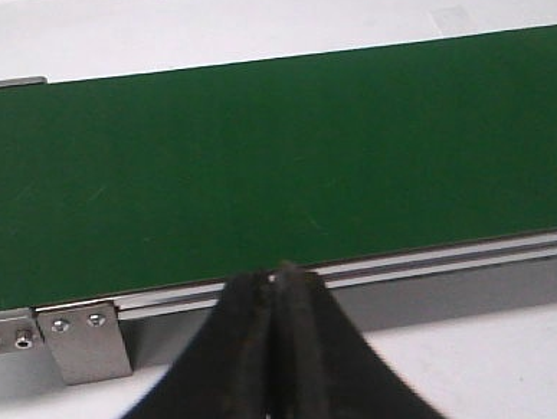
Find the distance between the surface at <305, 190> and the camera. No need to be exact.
About 14 inches.
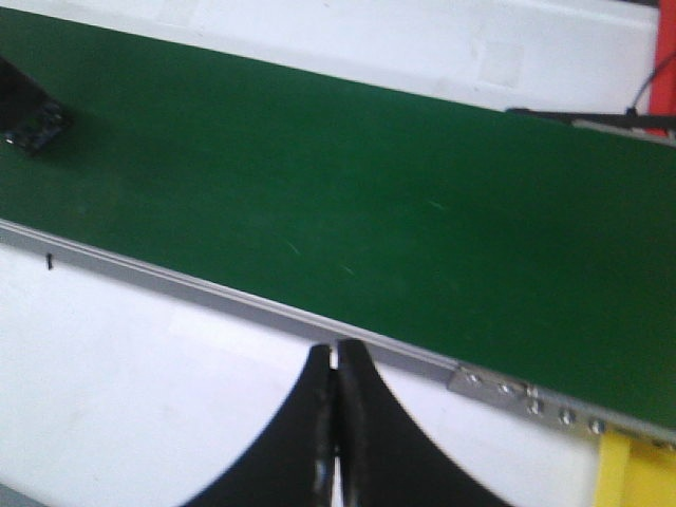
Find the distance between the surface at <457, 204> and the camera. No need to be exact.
About 11 inches.
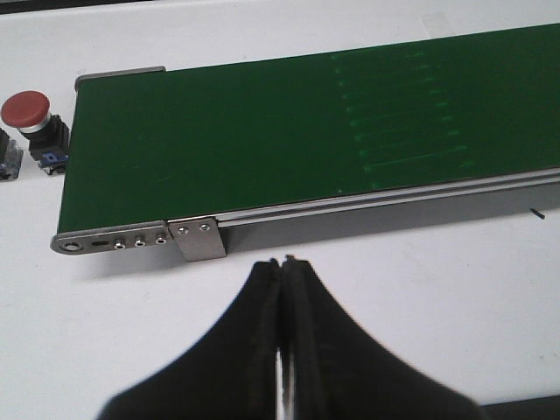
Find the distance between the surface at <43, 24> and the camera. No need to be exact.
About 21 inches.
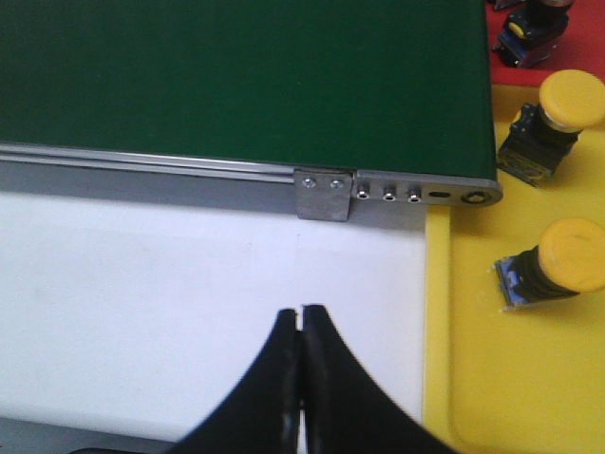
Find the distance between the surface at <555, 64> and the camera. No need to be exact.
About 14 inches.
